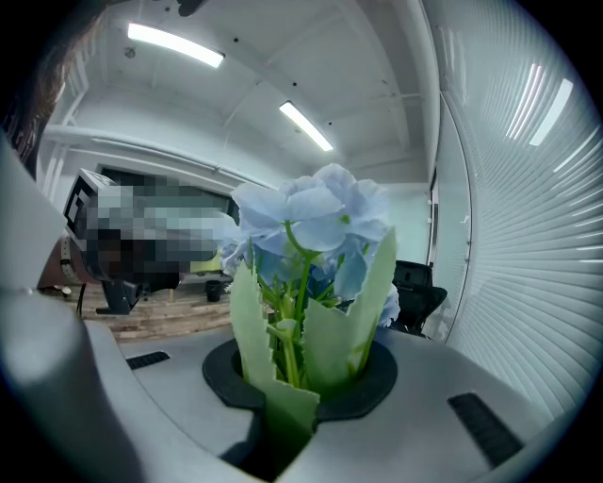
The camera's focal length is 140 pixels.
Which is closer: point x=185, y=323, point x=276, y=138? point x=185, y=323
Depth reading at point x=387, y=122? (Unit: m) 1.94 m
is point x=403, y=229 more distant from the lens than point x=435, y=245 yep
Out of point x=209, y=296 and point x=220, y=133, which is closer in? point x=209, y=296
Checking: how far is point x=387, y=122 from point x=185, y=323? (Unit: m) 4.25 m
